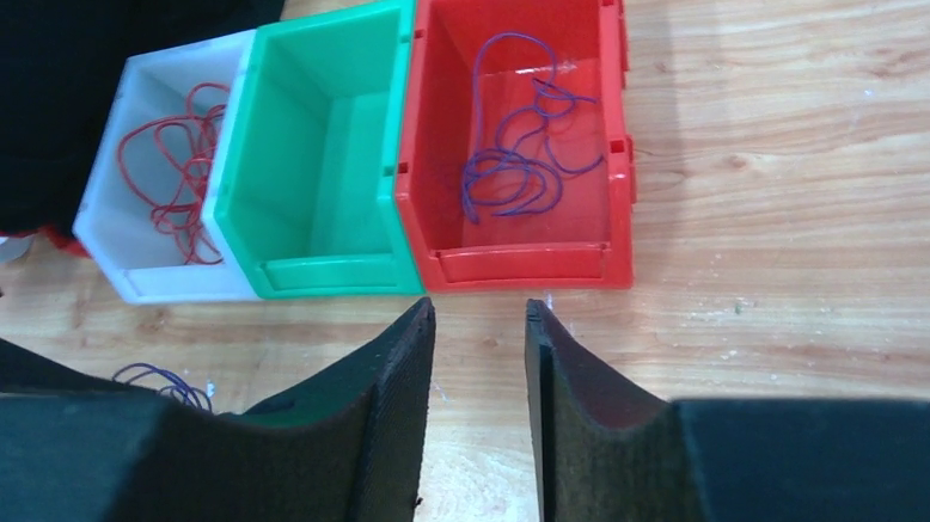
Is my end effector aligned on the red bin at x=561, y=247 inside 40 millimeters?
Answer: No
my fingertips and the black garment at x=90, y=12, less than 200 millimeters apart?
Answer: No
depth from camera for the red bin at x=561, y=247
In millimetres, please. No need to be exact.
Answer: 274 millimeters
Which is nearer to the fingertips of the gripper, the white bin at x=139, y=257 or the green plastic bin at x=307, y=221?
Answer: The green plastic bin
